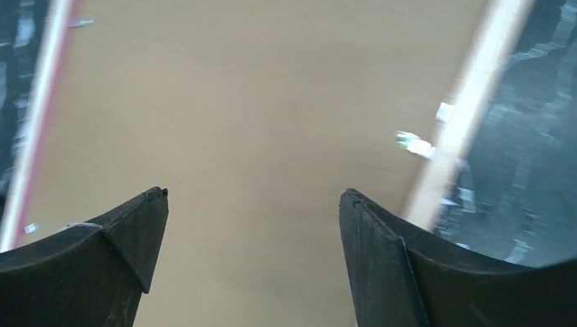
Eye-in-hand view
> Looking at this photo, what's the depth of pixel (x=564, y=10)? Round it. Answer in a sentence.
That's 8 inches.
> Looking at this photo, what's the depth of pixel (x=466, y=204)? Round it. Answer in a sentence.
That's 9 inches.
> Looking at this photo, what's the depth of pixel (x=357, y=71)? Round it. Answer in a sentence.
That's 9 inches.
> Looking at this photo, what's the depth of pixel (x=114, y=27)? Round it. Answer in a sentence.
That's 11 inches.
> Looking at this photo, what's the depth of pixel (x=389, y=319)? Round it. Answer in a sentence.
That's 4 inches.
